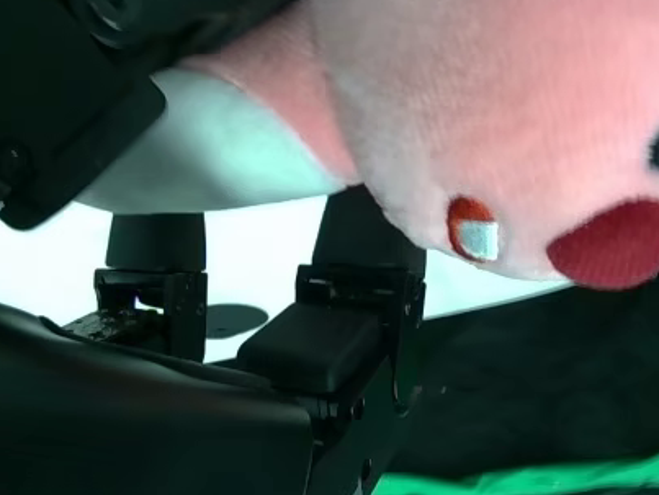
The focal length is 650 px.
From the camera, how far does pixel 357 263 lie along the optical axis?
0.129m

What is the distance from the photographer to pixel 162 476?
6.9 cm

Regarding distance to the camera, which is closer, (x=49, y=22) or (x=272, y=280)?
(x=49, y=22)

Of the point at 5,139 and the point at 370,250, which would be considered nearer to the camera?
the point at 5,139

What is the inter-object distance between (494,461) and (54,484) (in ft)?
2.501

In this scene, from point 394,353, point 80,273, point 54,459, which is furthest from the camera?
point 80,273

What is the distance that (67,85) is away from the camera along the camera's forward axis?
2.73 inches

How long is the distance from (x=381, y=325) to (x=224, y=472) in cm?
5.5

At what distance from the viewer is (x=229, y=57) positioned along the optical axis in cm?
8.1

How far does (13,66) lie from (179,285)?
6.7 cm

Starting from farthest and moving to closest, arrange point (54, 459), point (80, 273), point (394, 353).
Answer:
point (80, 273) → point (394, 353) → point (54, 459)

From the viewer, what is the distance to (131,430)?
0.066 m

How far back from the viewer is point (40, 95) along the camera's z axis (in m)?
0.068

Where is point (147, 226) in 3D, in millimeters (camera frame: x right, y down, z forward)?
(-36, -4, 128)

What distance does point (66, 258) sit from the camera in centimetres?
32.6

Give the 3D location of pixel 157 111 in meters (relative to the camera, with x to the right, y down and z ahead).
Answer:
(-0.021, -0.016, 0.077)

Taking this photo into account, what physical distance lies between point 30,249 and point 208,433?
10.84 inches

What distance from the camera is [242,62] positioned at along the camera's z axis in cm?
8.2

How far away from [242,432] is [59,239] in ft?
0.859

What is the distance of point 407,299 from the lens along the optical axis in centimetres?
12.7

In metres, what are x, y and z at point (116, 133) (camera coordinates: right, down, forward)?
(-0.025, -0.013, 0.075)

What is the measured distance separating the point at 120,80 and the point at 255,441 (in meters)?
0.045

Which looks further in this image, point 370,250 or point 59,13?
point 370,250
